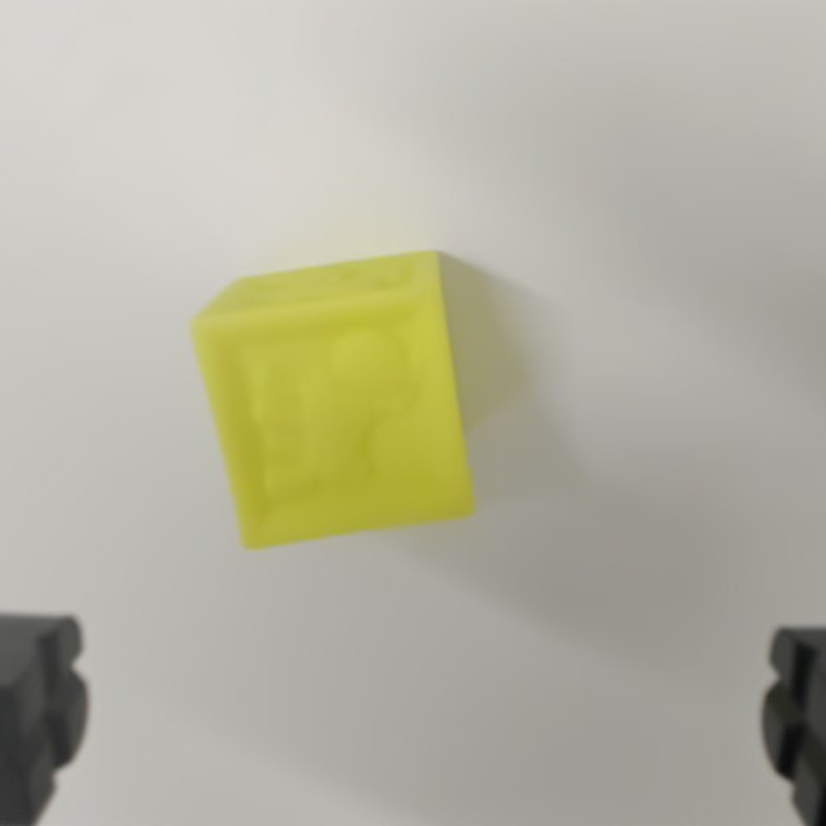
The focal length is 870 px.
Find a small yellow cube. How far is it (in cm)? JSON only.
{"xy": [326, 360], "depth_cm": 18.6}
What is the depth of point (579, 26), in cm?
21.2
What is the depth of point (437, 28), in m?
0.21
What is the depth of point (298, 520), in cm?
19.5
